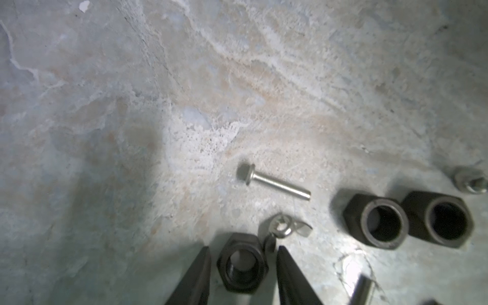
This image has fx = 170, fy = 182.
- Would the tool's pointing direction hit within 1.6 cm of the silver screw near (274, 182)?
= No.
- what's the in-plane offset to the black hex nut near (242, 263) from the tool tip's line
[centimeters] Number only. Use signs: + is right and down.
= 0.0, 0.5
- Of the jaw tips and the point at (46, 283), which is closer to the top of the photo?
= The jaw tips.
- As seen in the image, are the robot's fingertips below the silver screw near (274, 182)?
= Yes.
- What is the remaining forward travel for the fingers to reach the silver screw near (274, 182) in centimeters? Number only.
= 1.7
